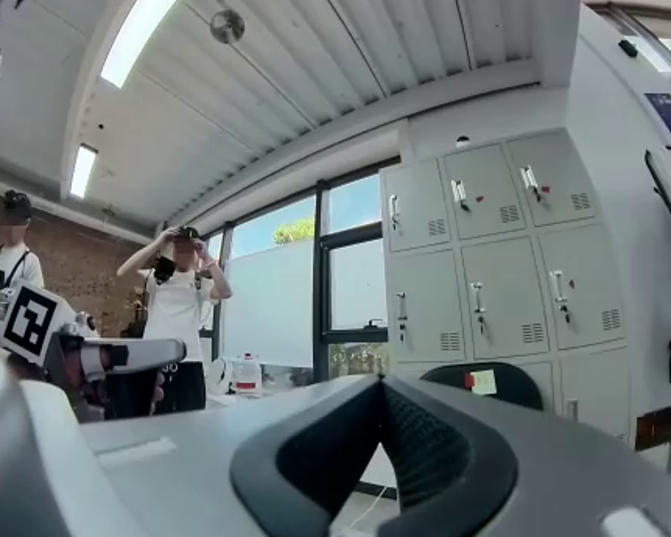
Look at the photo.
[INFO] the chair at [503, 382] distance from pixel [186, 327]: 5 feet.
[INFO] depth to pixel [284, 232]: 9 feet.
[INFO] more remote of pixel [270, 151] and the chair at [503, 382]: Pixel [270, 151].
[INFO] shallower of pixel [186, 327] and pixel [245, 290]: Pixel [186, 327].
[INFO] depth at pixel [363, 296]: 6 feet.
